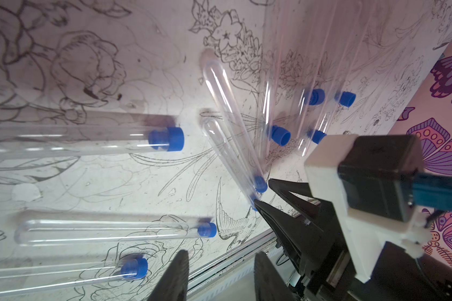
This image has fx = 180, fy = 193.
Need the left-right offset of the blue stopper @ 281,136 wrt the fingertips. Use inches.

2.2 inches to the right

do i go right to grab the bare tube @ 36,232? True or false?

false

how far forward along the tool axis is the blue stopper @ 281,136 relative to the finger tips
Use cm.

10.5 centimeters

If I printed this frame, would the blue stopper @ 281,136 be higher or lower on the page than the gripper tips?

higher

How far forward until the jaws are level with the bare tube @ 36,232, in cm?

1.8 centimeters

